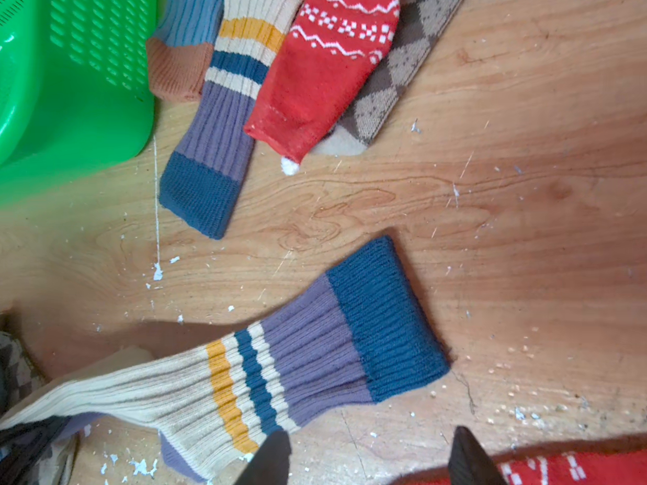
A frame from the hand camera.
What 3D move in camera directions (left/right, up/down, forward/back) takes the green basket at x=16, y=101 to the position of the striped sock at x=344, y=348?
a) 7.2 in to the left, then 5.0 in up, then 0.0 in back
b) 7.2 in to the right, then 5.0 in down, then 0.0 in back
c) 7.2 in to the left, then 5.0 in down, then 0.0 in back
d) 7.2 in to the right, then 5.0 in up, then 0.0 in back
b)
Horizontally, does moving the gripper right lead toward the red sock at x=337, y=42?
a) No
b) Yes
a)
Would moving the gripper ahead by 10 in leave its fingertips short of the red sock at x=337, y=42?
a) No
b) Yes
a)
